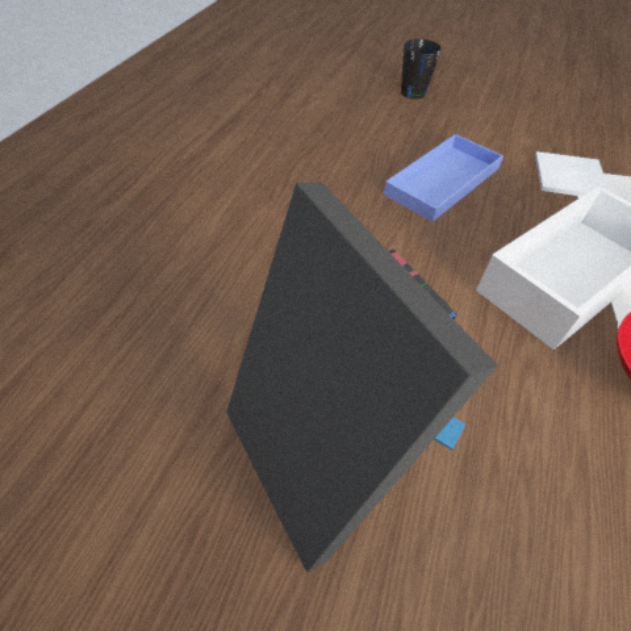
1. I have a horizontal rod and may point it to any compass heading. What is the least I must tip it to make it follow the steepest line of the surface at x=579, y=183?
Around 0 deg
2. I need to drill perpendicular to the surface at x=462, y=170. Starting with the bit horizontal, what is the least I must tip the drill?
Around 90 deg
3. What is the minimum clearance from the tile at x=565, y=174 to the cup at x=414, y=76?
Around 19.8 cm
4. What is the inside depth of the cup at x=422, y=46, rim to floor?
Around 6.5 cm
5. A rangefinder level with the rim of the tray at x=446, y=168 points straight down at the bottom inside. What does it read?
Around 1.7 cm
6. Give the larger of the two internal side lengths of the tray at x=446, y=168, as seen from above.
Around 14.7 cm
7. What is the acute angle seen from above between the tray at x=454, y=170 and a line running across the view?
Around 47 deg
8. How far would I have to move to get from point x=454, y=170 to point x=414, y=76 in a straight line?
Around 19.1 cm
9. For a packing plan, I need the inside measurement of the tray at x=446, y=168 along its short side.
Around 6.8 cm
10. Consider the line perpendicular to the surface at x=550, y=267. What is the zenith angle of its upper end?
Around 0 deg
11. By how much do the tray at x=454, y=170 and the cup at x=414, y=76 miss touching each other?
Around 13.2 cm
